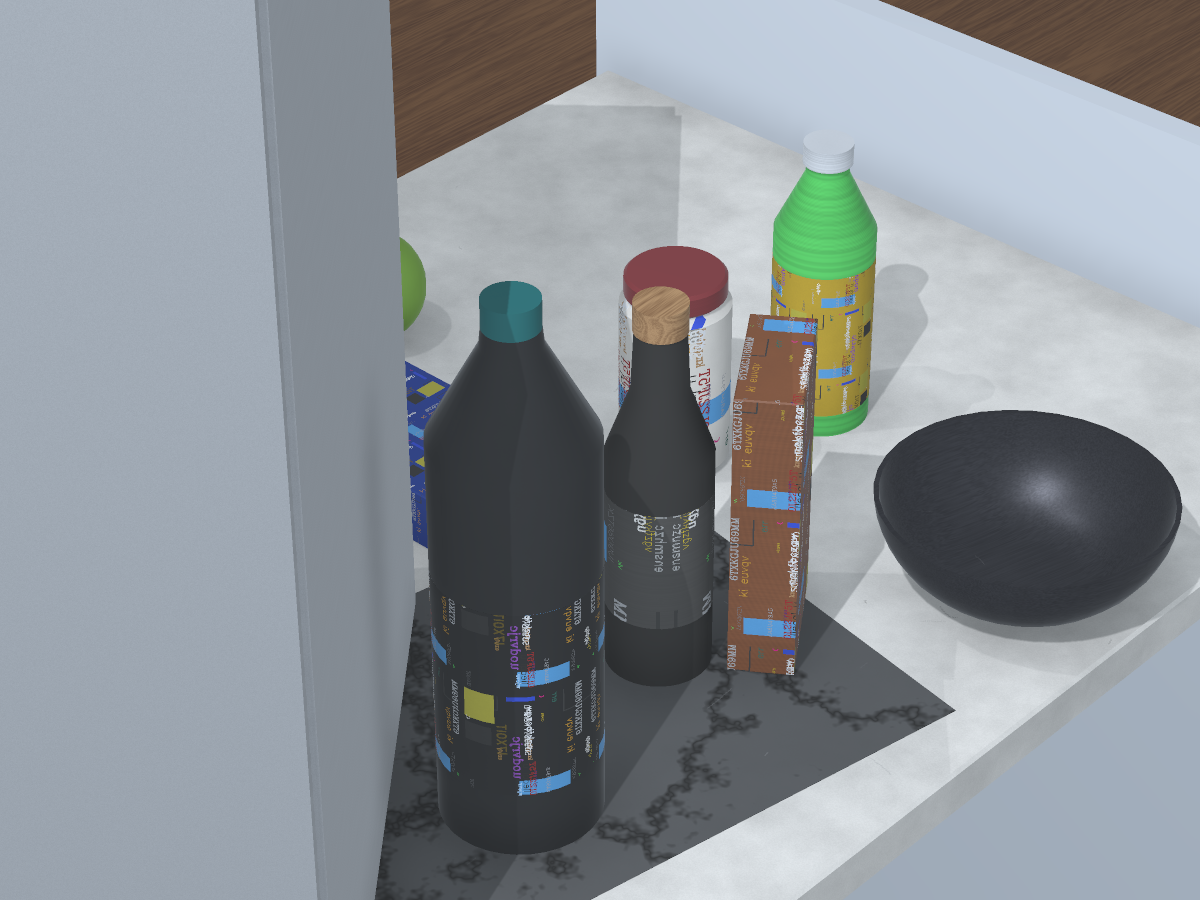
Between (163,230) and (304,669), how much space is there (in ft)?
0.73

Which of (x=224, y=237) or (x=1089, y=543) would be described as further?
(x=1089, y=543)

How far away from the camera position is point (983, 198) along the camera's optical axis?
2.19m

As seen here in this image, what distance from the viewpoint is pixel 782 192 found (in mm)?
2250

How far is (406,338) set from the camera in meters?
2.10

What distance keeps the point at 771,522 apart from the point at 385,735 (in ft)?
0.78

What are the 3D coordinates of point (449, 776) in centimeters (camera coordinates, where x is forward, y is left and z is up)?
(168.6, 7.7, -16.8)

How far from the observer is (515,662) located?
1.62 meters

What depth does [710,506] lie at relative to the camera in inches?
69.18

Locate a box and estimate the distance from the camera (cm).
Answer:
(771, 493), 174.5 cm

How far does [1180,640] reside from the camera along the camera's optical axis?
2238 mm

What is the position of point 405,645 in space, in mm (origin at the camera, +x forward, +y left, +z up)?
(1810, 107, -108)

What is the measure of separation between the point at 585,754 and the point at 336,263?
13.78 inches

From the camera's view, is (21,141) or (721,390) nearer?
(21,141)

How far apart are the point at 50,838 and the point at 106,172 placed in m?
0.34

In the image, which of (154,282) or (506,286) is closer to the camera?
(154,282)

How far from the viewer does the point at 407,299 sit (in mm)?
2061

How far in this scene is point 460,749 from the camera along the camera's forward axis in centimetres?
166.6
